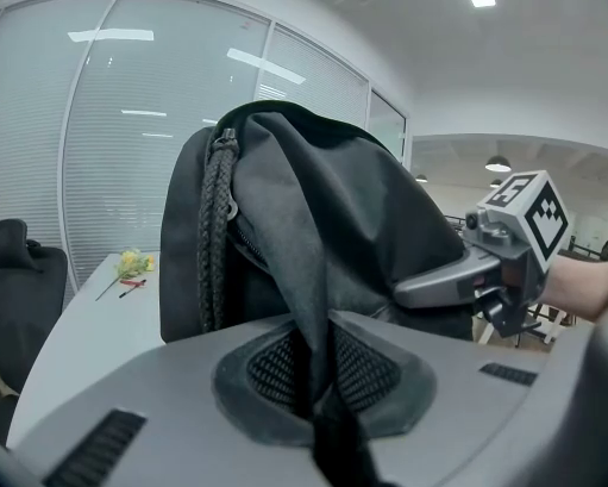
(1) The spot at (400, 344) closer than the spot at (394, 124)?
Solution: yes
(2) Depth estimate for the spot at (425, 81), please. (in m) Use a full sentence.
Solution: Looking through the camera, the spot at (425, 81) is about 1.59 metres away.
(3) Need depth of the spot at (469, 251) from the camera. (in m) Use a full sentence.
Solution: From where the picture was taken, the spot at (469, 251) is about 0.14 metres away.
(4) How far back from the spot at (289, 89) is the spot at (474, 156) along the optical axis in m? Use a full sentence.
Solution: The extra depth of the spot at (474, 156) over the spot at (289, 89) is 1.00 metres.
(5) How far does the camera sit from the spot at (368, 120) in m? Use a full sentence.
Solution: Looking through the camera, the spot at (368, 120) is about 1.46 metres away.
(6) What's the 3D distance the spot at (289, 89) to the spot at (469, 251) in m? Reply in plain English.
Solution: Straight-line distance, the spot at (289, 89) to the spot at (469, 251): 1.40 metres.
(7) Can you estimate how far the spot at (368, 120) is from the spot at (400, 344) in m? Use a full sentence.
Solution: The segment joining the spot at (400, 344) and the spot at (368, 120) has a length of 1.96 metres.
